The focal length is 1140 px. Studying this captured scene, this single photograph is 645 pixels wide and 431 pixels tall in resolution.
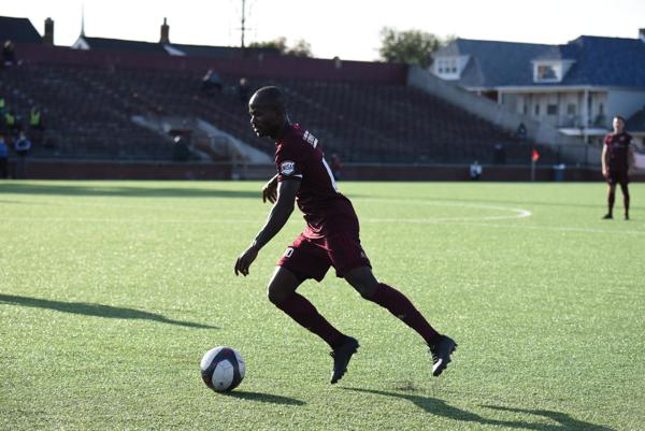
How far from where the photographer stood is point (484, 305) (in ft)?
36.7

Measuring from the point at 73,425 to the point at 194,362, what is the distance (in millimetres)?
1878

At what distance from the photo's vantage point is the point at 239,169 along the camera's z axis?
51.6 metres

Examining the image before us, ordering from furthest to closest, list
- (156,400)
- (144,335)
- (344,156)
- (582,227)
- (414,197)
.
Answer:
(344,156), (414,197), (582,227), (144,335), (156,400)

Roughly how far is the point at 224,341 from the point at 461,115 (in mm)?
61358

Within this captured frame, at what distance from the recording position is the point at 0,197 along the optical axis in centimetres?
3038

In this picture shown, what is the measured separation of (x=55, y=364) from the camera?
780 cm

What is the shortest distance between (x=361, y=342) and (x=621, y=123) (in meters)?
15.7

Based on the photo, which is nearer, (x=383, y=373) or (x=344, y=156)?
(x=383, y=373)

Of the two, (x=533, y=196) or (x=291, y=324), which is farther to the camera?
(x=533, y=196)

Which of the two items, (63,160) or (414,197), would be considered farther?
(63,160)

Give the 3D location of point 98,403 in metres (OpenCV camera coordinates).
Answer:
(-1.32, 1.11, 6.71)

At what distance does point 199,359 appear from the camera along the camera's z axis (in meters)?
8.12

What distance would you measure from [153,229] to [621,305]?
11.3 meters

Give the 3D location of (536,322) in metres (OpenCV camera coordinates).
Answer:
(1.91, 0.96, 10.14)

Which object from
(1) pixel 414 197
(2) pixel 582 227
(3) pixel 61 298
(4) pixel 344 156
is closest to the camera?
(3) pixel 61 298

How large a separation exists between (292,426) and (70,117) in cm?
4874

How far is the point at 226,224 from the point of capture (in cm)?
2244

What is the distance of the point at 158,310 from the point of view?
1058 centimetres

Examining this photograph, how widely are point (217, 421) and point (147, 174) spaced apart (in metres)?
44.1

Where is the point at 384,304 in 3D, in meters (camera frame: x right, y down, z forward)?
(0.40, 0.58, 7.46)

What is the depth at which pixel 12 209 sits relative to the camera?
25.3 m

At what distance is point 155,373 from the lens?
7609mm
